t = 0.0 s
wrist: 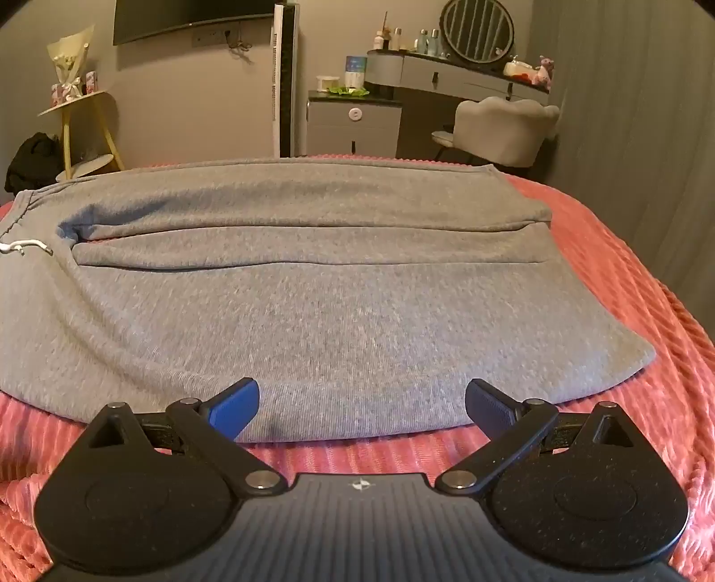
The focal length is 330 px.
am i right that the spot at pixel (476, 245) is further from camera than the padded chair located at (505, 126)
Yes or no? no
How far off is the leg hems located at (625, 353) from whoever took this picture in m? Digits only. 0.235
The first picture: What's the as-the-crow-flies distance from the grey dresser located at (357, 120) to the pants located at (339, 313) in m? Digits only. 1.291
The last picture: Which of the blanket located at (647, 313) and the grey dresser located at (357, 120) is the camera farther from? grey dresser
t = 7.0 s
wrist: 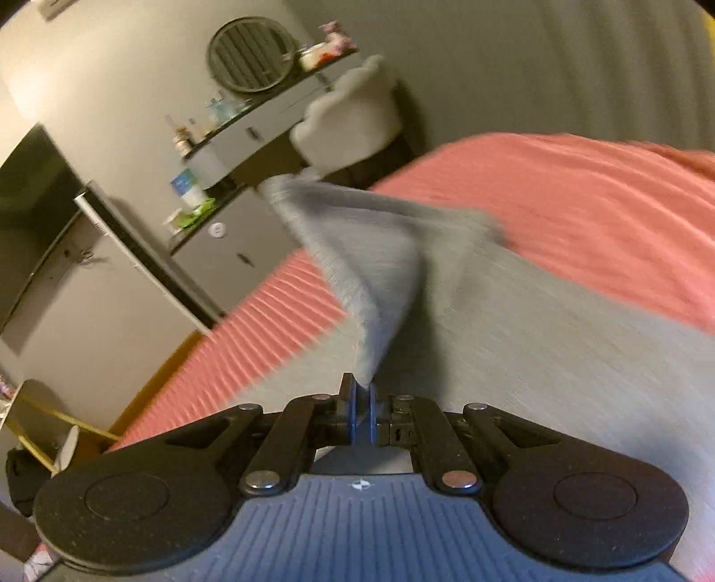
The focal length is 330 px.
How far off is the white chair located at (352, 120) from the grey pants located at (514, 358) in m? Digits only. 1.051
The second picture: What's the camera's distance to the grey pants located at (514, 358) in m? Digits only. 0.178
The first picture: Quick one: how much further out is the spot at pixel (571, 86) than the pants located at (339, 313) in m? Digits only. 0.751
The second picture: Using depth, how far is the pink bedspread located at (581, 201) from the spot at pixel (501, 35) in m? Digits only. 0.775
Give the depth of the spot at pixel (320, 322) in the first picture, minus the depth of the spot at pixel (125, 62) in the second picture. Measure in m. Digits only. -0.706
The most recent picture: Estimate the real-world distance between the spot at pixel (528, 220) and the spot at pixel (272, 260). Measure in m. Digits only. 1.151
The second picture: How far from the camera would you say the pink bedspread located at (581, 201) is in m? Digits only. 0.236
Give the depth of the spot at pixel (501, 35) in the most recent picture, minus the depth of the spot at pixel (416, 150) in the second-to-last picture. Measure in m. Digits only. -0.807
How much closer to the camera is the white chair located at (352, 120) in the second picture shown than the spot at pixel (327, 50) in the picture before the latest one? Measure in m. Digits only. 0.322
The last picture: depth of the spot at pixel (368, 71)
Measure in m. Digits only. 0.899
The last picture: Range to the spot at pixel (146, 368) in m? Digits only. 1.557
